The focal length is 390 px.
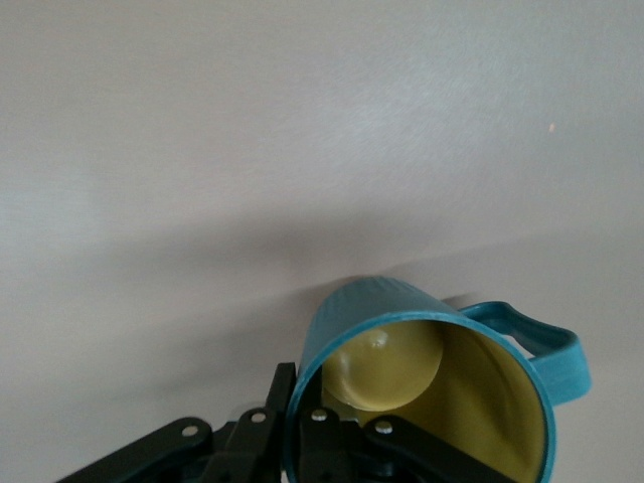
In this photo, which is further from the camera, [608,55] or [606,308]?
[606,308]

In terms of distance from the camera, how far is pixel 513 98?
0.207 metres

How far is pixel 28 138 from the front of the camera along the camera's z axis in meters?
0.224

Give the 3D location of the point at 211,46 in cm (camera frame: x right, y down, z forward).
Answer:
(-6.1, -10.7, 21.1)

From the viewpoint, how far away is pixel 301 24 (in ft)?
0.678

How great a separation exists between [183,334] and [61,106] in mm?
150

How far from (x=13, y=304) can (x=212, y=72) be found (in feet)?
0.623

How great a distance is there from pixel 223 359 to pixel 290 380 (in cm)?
11.0

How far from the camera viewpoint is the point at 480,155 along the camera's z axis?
0.697ft

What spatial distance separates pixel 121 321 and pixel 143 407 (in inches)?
2.30

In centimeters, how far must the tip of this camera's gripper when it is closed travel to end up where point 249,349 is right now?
8.3

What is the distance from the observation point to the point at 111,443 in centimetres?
25.4

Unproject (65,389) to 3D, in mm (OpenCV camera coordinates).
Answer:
(-167, 95, 250)

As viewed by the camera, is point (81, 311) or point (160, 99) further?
point (81, 311)

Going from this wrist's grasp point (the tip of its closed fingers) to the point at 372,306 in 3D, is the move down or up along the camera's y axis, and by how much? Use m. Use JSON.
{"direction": "up", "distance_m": 0.037}

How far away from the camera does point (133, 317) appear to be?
0.239 meters

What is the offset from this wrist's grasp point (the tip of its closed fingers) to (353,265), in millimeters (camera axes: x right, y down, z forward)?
(28, -47, 62)

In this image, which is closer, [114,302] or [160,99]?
[160,99]

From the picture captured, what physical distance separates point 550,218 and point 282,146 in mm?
155

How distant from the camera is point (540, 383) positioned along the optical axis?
0.121m

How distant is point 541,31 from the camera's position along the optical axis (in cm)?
20.1

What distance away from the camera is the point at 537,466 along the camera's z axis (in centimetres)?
12.6

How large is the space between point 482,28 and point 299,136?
11.1cm

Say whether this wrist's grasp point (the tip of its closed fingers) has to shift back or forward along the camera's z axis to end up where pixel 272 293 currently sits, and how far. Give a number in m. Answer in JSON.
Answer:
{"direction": "forward", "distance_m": 0.068}

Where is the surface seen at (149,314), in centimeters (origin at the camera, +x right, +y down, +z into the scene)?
(-10.7, 4.4, 23.8)
